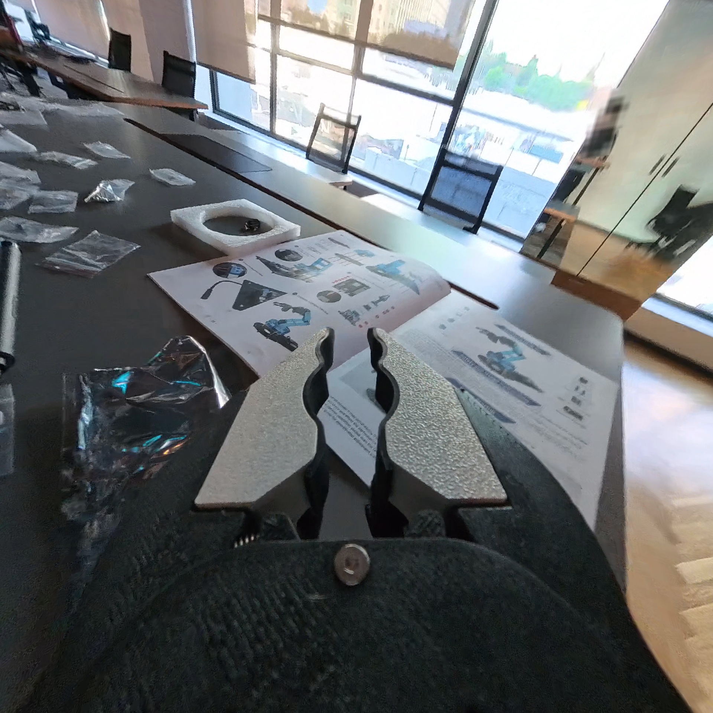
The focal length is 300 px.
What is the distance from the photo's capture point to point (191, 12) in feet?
12.344

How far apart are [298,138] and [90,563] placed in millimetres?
4883

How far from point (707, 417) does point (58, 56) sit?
632.8 centimetres

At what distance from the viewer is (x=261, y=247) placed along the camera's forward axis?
0.380 metres

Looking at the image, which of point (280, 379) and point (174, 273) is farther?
point (174, 273)

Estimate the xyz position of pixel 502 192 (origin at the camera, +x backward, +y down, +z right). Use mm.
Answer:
(-2960, -1622, 1449)

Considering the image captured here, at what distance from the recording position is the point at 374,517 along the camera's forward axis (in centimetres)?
17.4

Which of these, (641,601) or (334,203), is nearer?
(334,203)

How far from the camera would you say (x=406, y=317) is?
1.066 feet

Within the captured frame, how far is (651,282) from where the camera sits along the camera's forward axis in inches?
84.60

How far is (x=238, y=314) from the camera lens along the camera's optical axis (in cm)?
27.4

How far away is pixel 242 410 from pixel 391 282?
0.989 ft

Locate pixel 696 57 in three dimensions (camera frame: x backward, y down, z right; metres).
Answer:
(-1.650, -1.647, 1.873)

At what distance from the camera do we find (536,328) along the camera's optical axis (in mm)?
378

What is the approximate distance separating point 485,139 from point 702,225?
5.989 feet

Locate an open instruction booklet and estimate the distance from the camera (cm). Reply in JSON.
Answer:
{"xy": [300, 281], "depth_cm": 33.5}

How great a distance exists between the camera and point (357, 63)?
3.151 meters
